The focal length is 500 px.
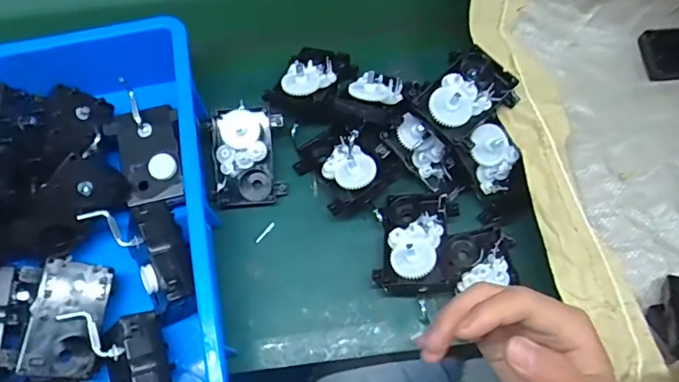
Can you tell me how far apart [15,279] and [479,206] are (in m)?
0.447

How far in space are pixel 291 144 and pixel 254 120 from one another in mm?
51

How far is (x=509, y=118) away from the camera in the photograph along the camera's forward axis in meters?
0.519

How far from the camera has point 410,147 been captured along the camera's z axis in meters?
0.515

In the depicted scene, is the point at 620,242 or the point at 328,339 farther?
the point at 620,242

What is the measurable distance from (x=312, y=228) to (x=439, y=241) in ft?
0.448

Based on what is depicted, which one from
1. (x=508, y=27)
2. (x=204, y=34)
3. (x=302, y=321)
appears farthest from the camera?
(x=204, y=34)

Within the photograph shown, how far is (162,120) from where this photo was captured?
0.527 meters

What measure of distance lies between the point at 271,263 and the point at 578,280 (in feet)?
0.956

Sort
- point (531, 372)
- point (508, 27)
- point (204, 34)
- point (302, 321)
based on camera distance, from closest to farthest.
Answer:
point (531, 372) < point (302, 321) < point (508, 27) < point (204, 34)

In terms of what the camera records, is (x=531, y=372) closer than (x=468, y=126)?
Yes

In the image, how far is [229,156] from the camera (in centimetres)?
52.9

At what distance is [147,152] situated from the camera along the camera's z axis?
0.518 meters

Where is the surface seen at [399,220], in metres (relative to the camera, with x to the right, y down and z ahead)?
(0.063, 0.030, 0.521)

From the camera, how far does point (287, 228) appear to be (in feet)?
1.744

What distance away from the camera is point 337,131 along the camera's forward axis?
22.24 inches

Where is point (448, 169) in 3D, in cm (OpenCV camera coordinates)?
(11.2, -2.2, 51.6)

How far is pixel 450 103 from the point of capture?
0.470 metres

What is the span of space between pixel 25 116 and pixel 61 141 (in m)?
0.059

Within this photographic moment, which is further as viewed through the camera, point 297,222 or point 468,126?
point 297,222

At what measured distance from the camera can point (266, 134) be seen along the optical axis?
53.4 centimetres

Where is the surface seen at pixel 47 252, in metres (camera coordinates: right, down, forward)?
(-0.284, 0.059, 0.489)

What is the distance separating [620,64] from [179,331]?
60.4 cm
